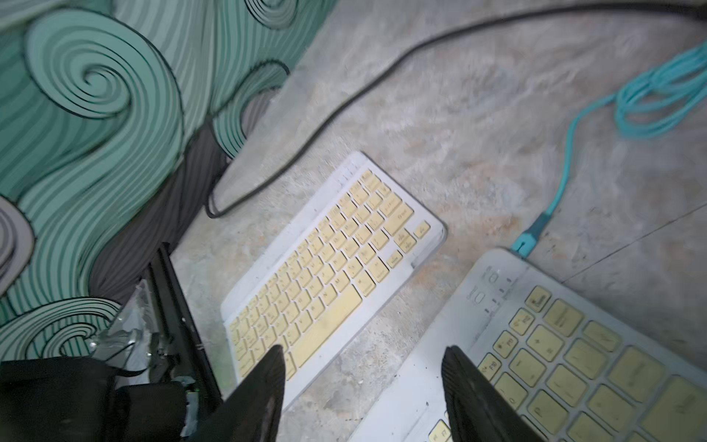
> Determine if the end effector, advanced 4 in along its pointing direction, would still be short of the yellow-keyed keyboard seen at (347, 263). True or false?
True
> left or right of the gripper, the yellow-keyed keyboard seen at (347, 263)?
Left
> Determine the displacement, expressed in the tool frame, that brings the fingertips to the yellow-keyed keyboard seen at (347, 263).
0.5 in to the left; 2.0 in down; 5.1 in forward
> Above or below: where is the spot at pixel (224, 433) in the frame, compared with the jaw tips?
Below
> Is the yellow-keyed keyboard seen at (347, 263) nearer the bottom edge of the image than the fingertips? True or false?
False
